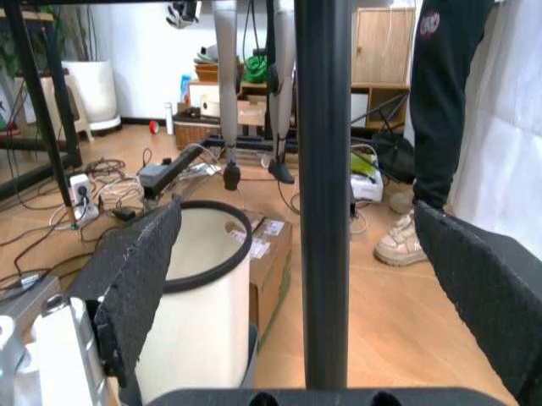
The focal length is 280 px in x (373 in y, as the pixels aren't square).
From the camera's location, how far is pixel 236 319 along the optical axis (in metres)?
0.408

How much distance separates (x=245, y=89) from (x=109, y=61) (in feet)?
4.384

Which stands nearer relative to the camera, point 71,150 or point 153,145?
point 71,150

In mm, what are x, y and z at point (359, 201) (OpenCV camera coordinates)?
(496, -8, 1519)

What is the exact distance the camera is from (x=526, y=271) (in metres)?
0.080

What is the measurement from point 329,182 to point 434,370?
2.404 ft

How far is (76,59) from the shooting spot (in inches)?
100.96

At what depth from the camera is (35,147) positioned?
1.912 meters

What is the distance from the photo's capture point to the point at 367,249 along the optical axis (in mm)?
1175

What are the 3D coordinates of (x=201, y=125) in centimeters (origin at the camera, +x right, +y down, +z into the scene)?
(-51.6, -44.4, 207.5)

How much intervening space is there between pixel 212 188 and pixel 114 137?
1429 mm

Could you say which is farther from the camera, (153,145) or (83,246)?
(153,145)

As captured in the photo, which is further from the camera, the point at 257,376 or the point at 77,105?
the point at 77,105

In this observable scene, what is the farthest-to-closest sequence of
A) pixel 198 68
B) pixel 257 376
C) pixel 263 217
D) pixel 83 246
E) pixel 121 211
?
pixel 198 68, pixel 121 211, pixel 83 246, pixel 263 217, pixel 257 376

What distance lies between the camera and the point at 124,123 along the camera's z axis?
287.8 cm

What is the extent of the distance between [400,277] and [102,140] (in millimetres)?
2535

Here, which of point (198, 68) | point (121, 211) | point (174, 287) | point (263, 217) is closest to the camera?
point (174, 287)

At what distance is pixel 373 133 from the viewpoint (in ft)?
7.053

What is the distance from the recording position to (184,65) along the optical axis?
8.459 ft

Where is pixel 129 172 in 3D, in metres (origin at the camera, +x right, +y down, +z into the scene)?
(-0.966, -0.163, 1.878)

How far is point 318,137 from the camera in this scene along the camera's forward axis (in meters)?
0.227

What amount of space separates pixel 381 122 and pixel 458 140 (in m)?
1.148

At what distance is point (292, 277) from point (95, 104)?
232.5cm
